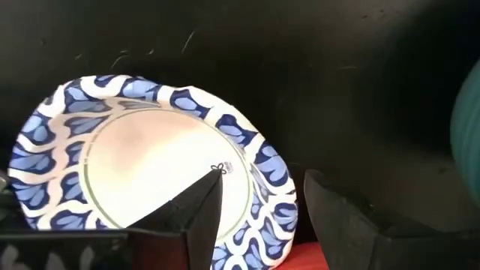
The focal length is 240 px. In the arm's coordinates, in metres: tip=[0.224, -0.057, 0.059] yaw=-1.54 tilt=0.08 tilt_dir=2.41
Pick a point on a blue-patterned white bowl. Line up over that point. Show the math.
Blue-patterned white bowl: at (124, 138)
Spot straight below the gripper: (263, 155)
Gap right in the picture ≈ -0.097 m
Gap up in the picture ≈ -0.007 m (measured parallel to the ground, though from here the point appears above the landing spot)
Picture right, in the arm's axes = (cos(yaw), sin(yaw)) = (cos(-1.54), sin(-1.54)) = (0.031, -1.000)
Picture up, in the arm's axes = (-sin(yaw), cos(yaw)) = (1.000, 0.031)
Move = gap right × picture right + gap up × picture up = -0.097 × (0.031, -1.000) + (-0.007) × (1.000, 0.031) = (-0.010, 0.097) m
New position = tip + move = (0.224, -0.057) + (-0.010, 0.097) = (0.214, 0.040) m
Length of the move = √((-0.010)² + 0.097²) = 0.098 m
Lined up already (within 0.02 m)? 0.098 ≥ 0.02, so no
